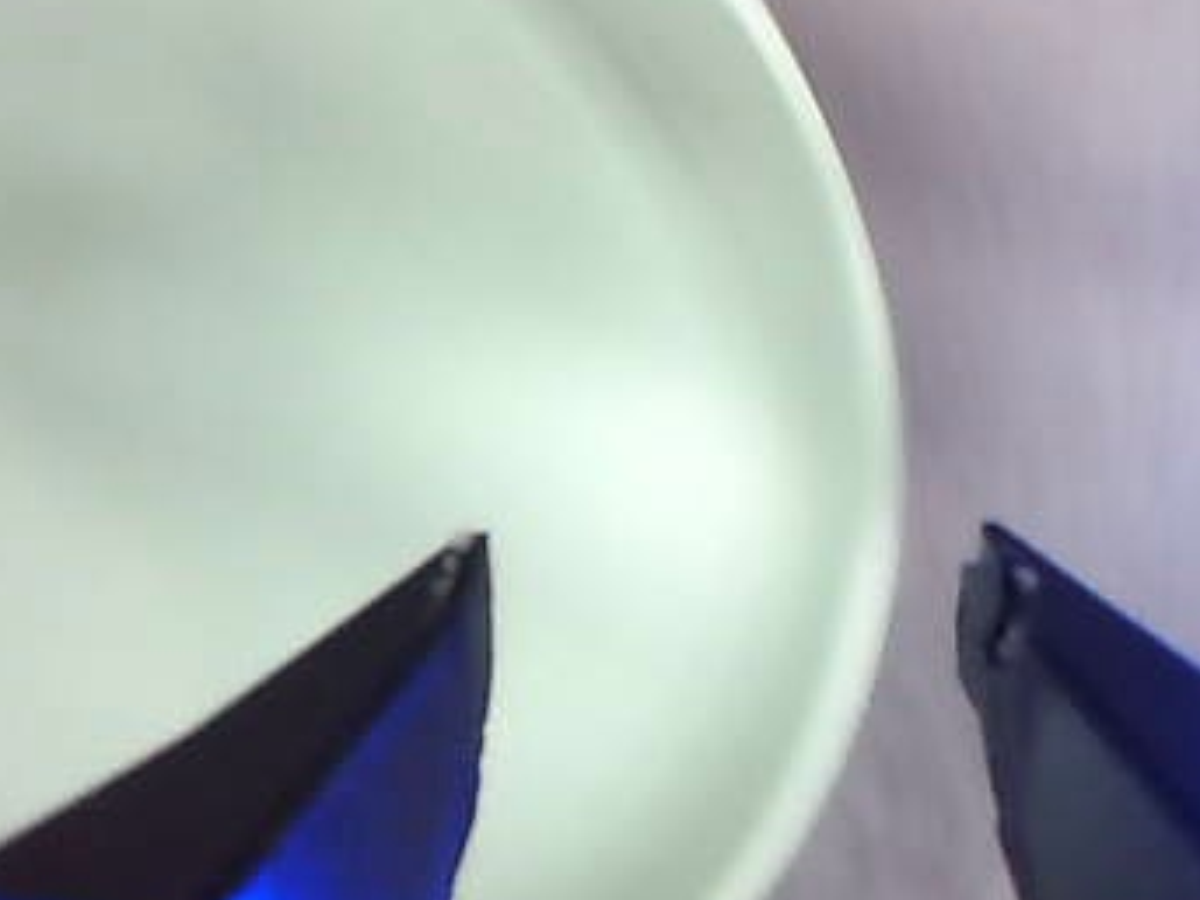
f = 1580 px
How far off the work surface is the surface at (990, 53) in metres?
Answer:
0.000m
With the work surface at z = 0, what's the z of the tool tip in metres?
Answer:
0.086m
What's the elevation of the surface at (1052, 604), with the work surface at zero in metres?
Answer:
0.111m
